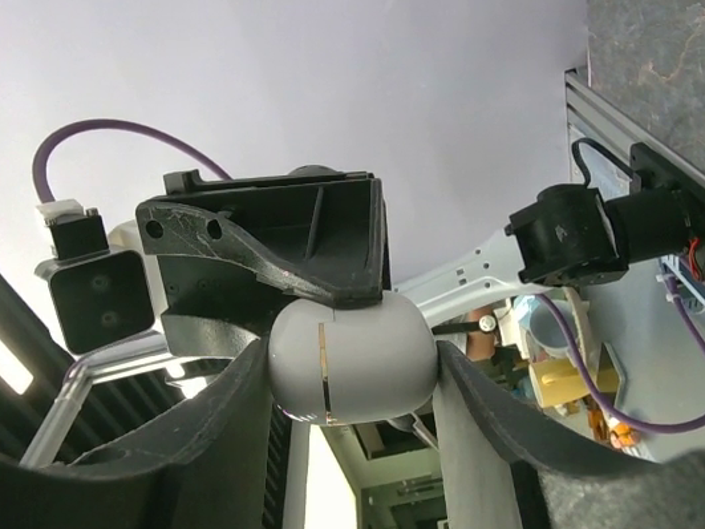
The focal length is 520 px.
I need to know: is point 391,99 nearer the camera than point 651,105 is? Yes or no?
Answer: No
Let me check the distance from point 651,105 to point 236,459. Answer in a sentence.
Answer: The 3D distance between point 651,105 and point 236,459 comes to 53.3 cm.
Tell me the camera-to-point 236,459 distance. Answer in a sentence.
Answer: Along the camera's viewing axis, point 236,459 is 8.9 cm out.
